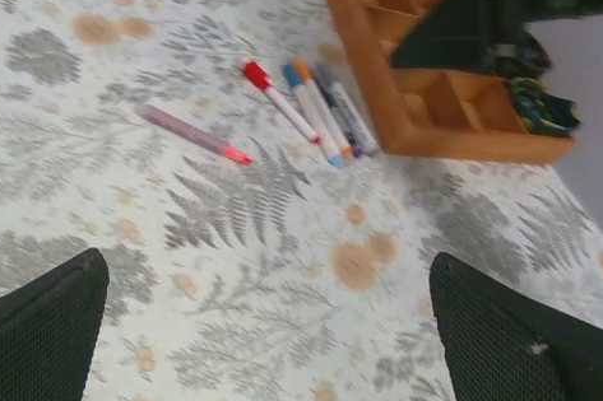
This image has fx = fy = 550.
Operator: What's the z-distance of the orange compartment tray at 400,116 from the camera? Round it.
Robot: The camera is 55 cm from the orange compartment tray at 400,116.
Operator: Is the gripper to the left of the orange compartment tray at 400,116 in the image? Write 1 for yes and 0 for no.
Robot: 1
